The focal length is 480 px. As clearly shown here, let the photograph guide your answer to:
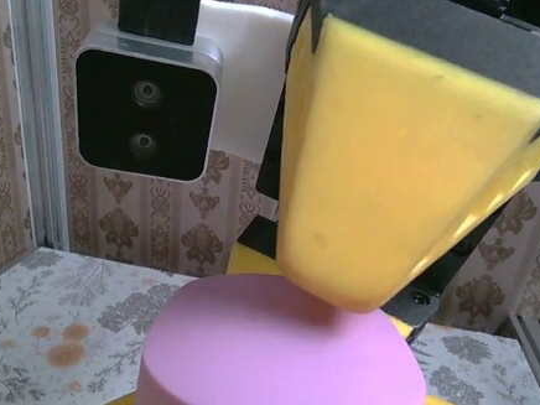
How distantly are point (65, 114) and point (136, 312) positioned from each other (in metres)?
0.330

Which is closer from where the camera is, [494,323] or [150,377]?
[150,377]

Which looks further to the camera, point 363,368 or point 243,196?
point 243,196

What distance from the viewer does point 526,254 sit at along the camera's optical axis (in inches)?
25.97

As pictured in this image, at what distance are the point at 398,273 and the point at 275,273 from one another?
78 millimetres

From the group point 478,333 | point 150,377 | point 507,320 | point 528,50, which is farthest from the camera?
point 507,320

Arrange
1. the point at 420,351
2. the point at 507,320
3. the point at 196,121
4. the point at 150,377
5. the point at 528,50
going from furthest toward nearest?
the point at 507,320
the point at 420,351
the point at 196,121
the point at 528,50
the point at 150,377

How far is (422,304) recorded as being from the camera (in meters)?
0.147

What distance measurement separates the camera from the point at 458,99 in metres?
0.063

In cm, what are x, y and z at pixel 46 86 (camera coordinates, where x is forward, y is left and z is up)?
(70.1, 32.3, 16.7)

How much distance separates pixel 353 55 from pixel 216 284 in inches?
1.59

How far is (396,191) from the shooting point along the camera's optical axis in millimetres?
64

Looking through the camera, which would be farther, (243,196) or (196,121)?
(243,196)

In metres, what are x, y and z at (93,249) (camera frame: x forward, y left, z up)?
(0.802, 0.297, -0.080)

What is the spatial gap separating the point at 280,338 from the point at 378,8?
52 millimetres

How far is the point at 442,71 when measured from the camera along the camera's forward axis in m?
0.064

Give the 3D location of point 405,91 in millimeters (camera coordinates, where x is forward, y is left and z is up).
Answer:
(64, -18, 14)

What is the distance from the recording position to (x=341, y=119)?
6.6cm

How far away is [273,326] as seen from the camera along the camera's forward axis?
66mm

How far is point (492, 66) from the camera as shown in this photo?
68mm

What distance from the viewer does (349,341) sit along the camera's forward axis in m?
0.065

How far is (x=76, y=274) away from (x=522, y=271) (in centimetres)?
62.6
